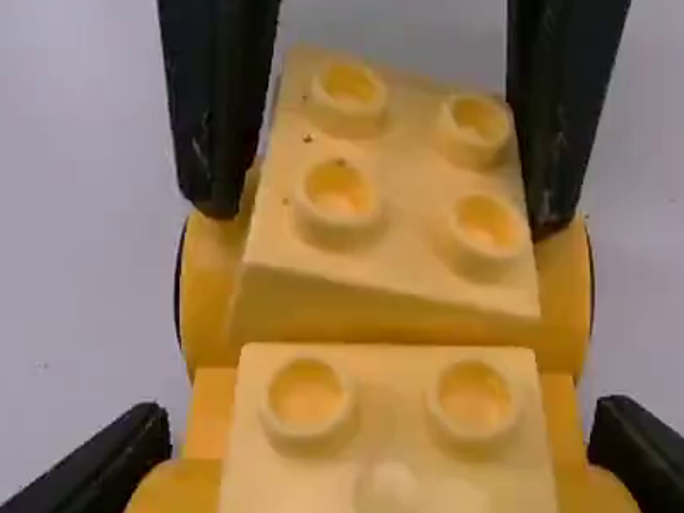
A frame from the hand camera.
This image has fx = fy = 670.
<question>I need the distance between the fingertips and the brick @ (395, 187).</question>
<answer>0.039 meters.</answer>
